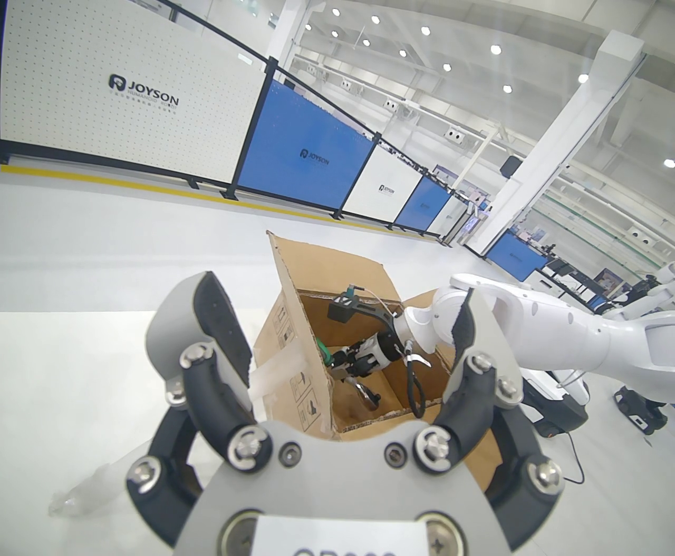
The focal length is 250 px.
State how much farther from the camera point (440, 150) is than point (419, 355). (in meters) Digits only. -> 7.59
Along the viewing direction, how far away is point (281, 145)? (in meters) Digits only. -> 2.30
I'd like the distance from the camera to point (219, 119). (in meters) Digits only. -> 1.87
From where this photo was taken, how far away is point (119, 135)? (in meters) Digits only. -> 1.59
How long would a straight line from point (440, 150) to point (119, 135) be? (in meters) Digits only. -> 8.50
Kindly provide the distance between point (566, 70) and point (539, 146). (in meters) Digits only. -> 2.49
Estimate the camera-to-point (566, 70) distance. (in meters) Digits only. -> 5.46
